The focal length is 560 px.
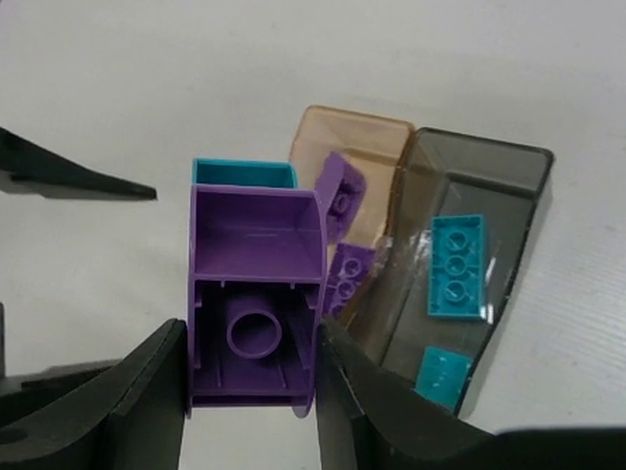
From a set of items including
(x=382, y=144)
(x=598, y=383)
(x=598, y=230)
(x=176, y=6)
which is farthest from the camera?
(x=176, y=6)

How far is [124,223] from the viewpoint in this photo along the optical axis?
0.521 metres

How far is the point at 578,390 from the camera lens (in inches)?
12.98

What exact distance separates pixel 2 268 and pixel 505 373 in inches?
20.53

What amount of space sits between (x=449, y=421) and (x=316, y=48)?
17.06 inches

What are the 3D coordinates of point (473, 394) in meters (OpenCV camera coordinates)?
(0.099, 0.100, 0.351)

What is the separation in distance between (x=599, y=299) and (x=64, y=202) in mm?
494

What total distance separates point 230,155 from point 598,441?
0.466 meters

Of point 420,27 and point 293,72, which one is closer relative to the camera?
point 420,27

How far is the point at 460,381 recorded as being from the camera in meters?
0.335

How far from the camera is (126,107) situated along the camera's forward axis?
1.837ft

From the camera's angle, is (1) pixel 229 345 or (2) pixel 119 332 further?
(2) pixel 119 332

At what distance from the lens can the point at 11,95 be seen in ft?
2.158

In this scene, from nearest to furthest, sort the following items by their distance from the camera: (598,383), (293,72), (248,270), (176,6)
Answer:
(248,270) → (598,383) → (293,72) → (176,6)

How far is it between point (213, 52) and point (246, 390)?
446 mm

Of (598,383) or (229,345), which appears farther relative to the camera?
(598,383)

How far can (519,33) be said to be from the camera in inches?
15.74

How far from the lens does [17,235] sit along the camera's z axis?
590 mm

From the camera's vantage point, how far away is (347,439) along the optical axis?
7.8 cm

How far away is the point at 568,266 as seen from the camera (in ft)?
1.144

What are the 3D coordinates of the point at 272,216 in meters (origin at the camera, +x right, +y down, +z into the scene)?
(-0.011, -0.005, 0.147)

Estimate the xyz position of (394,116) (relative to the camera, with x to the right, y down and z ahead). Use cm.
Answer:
(6.0, -8.8, 42.6)

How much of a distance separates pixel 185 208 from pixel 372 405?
0.428 metres
